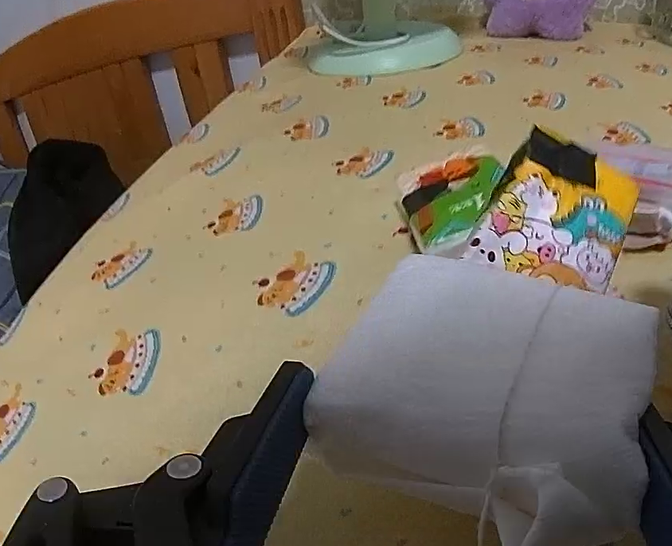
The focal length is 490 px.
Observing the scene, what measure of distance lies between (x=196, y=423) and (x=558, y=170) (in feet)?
0.539

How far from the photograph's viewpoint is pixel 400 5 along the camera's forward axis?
0.631 m

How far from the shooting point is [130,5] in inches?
27.26

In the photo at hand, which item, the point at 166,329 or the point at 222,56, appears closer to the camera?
the point at 166,329

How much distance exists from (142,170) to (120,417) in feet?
2.695

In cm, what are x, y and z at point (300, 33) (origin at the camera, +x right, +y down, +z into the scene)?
(-6.7, -35.1, 67.0)

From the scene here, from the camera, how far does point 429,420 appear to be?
0.322 ft

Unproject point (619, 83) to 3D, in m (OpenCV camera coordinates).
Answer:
(0.248, -0.172, 0.364)

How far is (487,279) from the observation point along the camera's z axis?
130 millimetres

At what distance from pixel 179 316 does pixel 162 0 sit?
0.670m

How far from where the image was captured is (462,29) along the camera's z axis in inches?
22.28

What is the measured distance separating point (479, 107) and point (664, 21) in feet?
1.138

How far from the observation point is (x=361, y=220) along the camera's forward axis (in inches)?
10.40

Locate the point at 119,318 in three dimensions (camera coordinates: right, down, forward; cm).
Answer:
(-11.4, 2.4, 23.8)

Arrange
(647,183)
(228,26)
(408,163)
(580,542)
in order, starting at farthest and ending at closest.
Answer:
(228,26) > (408,163) > (647,183) > (580,542)

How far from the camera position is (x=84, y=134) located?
0.888m

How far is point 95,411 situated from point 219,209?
0.497 feet

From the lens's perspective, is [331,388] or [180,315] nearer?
[331,388]

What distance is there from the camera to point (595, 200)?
0.498ft

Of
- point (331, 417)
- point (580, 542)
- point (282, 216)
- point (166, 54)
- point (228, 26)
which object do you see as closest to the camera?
point (580, 542)

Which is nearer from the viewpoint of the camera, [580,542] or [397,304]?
[580,542]

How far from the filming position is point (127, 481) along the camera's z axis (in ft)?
0.535

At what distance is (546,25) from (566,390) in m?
0.546
